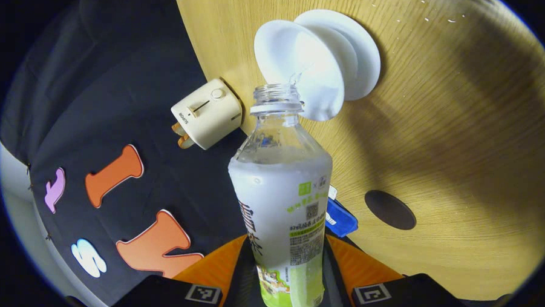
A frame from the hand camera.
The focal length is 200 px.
* **the spot at 439,112 distance to camera:** 12.5 centimeters
* **the spot at 317,56 vs the spot at 304,160 closest:** the spot at 304,160
* **the spot at 280,89 z distance from camera:** 10.0 centimeters
* **the spot at 136,155 camera depth:** 66.2 centimeters
